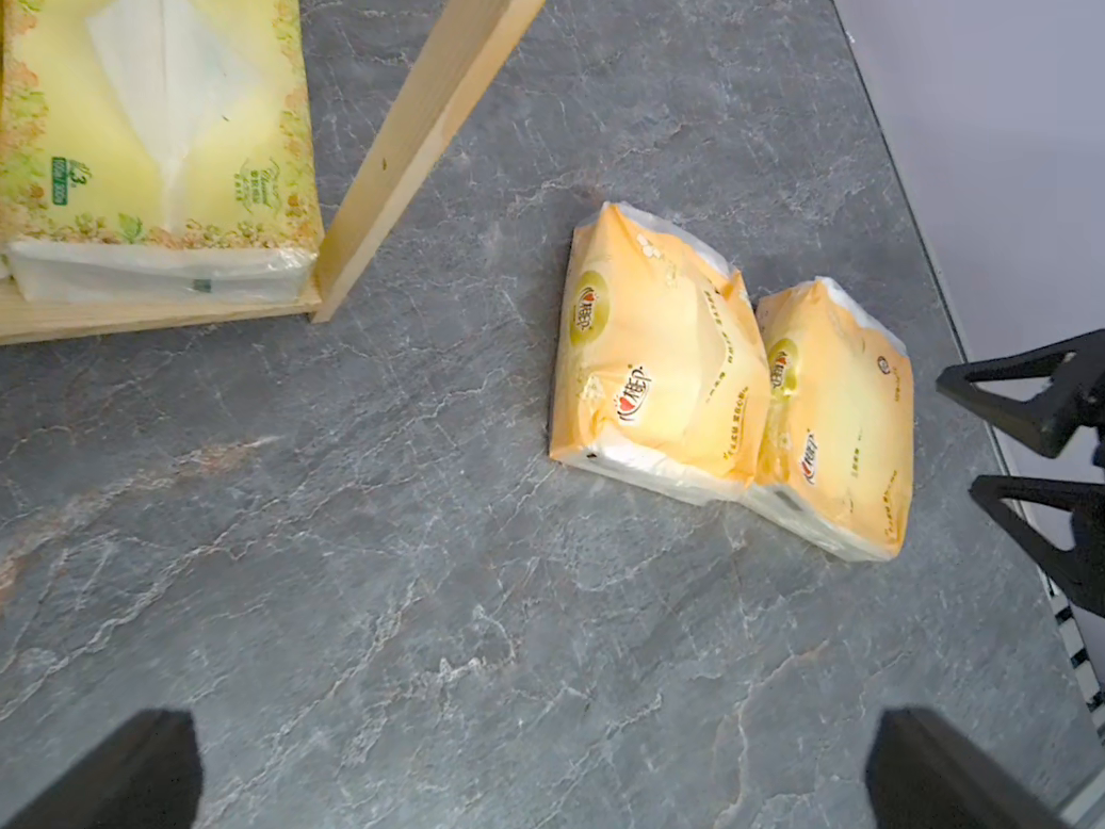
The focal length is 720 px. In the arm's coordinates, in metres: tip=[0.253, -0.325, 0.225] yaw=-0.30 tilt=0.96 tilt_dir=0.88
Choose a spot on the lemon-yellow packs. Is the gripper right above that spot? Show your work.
Lemon-yellow packs: pixel (151, 85)
Where the gripper would land: (246, 690)
Offset right in the image: about -0.066 m
Offset up in the image: about 0.174 m
Image right, in the arm's axes = (cos(yaw), sin(yaw)) = (cos(-0.30), sin(-0.30)) = (0.955, -0.296)
Image up, in the arm's axes = (-sin(yaw), cos(yaw)) = (0.296, 0.955)
Move = offset right * image right + offset up * image up = -0.066 * (0.955, -0.296) + 0.174 * (0.296, 0.955) = (-0.012, 0.186) m
Target = tip + move = (0.253, -0.325) + (-0.012, 0.186) = (0.241, -0.139) m
Length of the move = sqrt((-0.012)^2 + 0.186^2) = 0.186 m
Lined up (within 0.02 m)? 0.186 >= 0.02, so no
